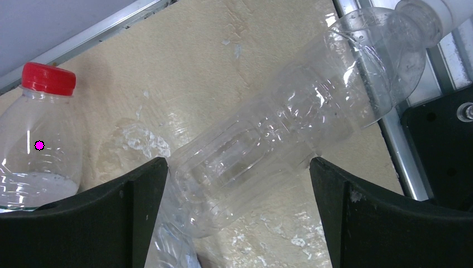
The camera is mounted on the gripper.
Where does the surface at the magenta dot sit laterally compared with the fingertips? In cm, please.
15.2 cm to the left
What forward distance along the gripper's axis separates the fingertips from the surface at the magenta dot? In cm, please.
2.7 cm
